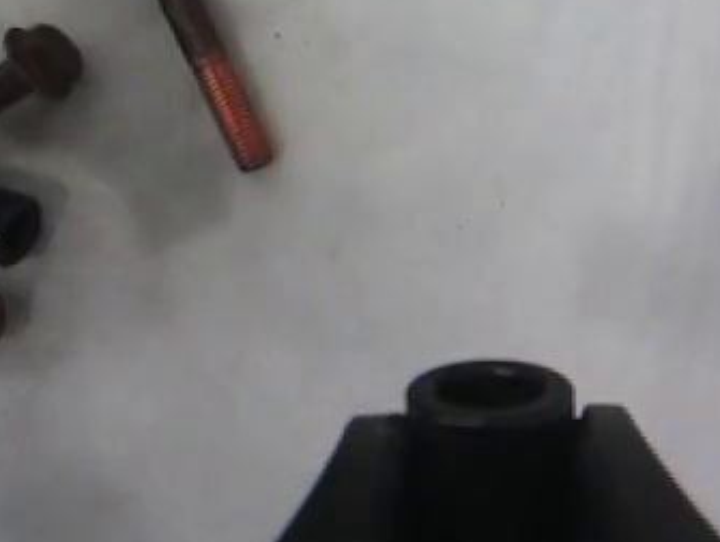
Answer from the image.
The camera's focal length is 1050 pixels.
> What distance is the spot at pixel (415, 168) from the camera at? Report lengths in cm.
~25.3 centimeters.
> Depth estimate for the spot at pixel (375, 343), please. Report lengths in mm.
~255 millimeters.
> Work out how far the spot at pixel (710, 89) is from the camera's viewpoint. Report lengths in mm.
~236 millimeters.
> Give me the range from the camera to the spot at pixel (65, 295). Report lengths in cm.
~27.3 centimeters.
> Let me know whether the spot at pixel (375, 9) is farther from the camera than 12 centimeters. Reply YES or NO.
YES.
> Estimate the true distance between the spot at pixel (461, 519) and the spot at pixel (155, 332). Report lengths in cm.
~17.4 centimeters.
